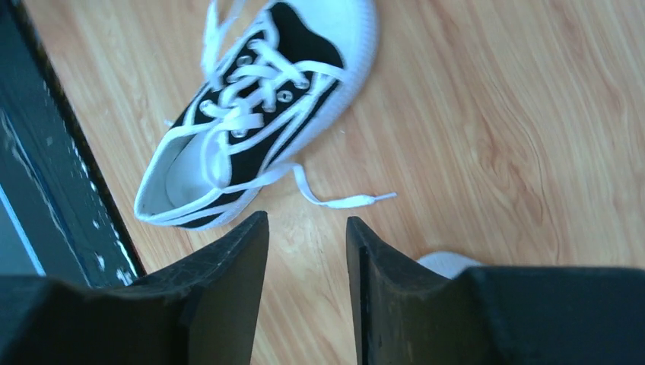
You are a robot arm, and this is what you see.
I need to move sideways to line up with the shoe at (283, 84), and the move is 0.021 m left.
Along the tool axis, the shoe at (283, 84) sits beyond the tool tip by 0.126 m.
